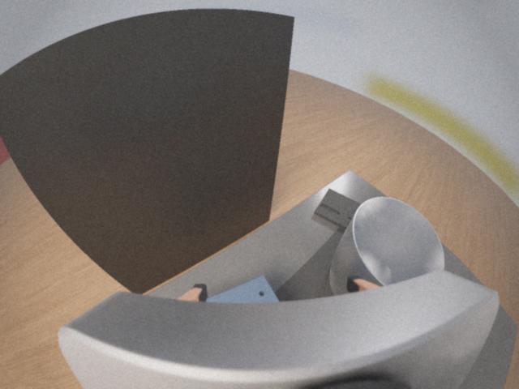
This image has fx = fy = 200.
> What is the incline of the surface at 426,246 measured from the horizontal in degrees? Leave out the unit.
89
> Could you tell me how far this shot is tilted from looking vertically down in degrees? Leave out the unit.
45
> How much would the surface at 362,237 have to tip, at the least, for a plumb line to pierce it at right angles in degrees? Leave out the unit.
80
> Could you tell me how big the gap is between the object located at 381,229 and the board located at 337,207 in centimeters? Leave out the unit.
2.6
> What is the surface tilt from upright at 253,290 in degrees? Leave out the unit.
90
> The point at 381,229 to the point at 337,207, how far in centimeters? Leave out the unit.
13.7
